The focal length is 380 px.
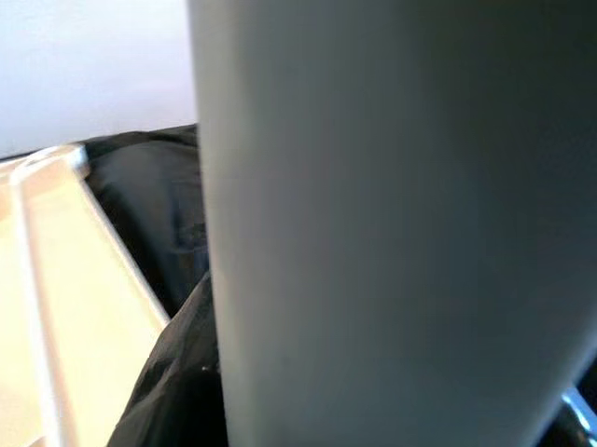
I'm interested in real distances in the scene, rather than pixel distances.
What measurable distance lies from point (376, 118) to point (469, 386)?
0.044 m

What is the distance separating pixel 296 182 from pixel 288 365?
3.2 cm

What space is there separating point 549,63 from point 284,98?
0.193ft

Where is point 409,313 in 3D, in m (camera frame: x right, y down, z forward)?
(0.016, 0.014, 0.057)

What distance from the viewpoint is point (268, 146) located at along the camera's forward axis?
0.332 ft

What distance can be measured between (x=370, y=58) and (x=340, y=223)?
0.028 metres

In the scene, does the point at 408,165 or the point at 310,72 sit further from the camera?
the point at 310,72

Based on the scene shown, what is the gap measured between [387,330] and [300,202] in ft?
0.084

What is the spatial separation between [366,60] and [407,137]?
1.7 centimetres

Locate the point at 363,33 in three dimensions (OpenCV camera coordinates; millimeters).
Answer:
(11, -32, 64)

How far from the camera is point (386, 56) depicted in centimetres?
6.0

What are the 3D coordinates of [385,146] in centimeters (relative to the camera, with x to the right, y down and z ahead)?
(1.3, -1.1, 5.8)

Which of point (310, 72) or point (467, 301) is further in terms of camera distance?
point (310, 72)

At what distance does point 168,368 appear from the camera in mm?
60

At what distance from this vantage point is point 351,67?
0.216 ft

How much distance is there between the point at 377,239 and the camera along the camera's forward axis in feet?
0.189

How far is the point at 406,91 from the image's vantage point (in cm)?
5.7

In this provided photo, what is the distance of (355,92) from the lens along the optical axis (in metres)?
0.064

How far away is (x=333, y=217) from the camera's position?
6.1cm

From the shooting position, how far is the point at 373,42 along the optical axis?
0.205 ft
